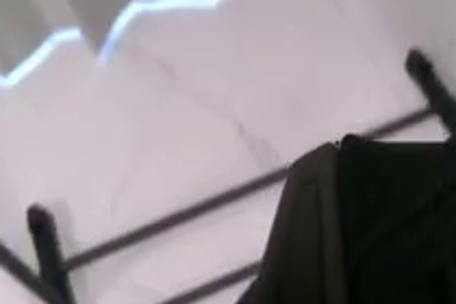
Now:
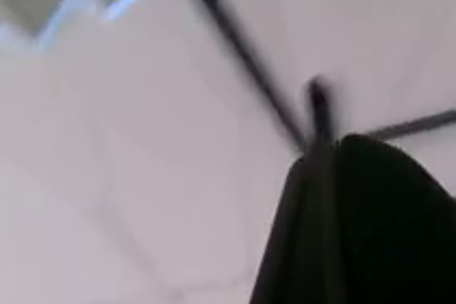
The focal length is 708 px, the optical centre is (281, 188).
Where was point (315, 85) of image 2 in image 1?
[35, 212]
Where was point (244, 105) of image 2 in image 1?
out of view
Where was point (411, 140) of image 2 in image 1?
[131, 248]
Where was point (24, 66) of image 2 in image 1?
out of view
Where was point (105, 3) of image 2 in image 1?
out of view
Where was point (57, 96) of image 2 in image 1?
out of view
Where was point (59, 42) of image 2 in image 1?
out of view
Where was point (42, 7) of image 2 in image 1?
out of view
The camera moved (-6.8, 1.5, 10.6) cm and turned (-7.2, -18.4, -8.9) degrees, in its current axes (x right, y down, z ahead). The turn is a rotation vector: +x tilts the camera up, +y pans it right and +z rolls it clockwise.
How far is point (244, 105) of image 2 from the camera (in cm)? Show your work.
Same point in image 1: out of view, so can't triangulate
Depth by eye ≈ 119.8 cm
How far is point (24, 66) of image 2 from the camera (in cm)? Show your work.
Same point in image 1: out of view, so can't triangulate
Depth by eye ≈ 140.5 cm
